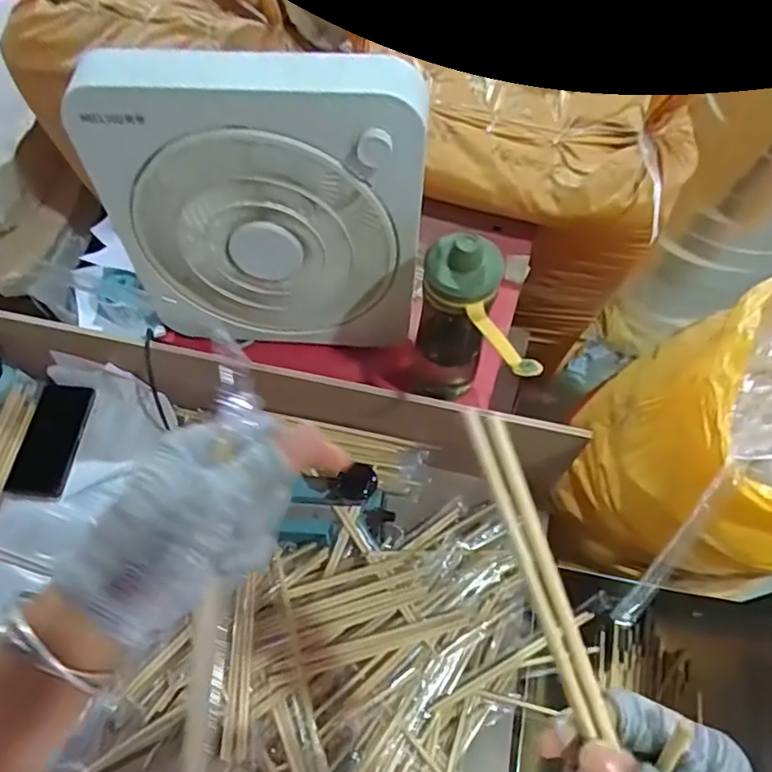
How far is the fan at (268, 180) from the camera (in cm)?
62.5
